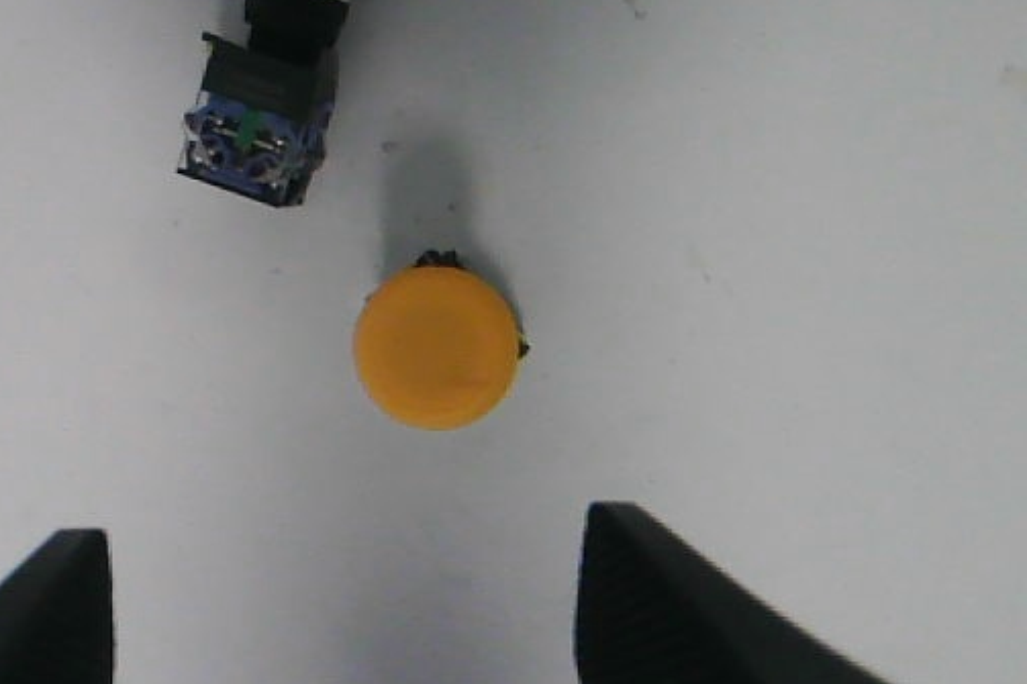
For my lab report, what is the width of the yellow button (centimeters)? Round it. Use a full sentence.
The yellow button is approximately 4 cm in width.
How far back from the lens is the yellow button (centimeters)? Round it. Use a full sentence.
The distance from the camera to the yellow button is 23 cm.
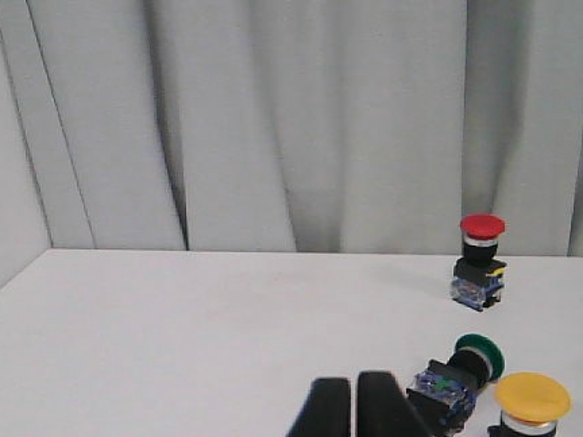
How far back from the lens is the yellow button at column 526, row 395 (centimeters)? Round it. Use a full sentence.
The distance from the camera to the yellow button at column 526, row 395 is 34 cm.
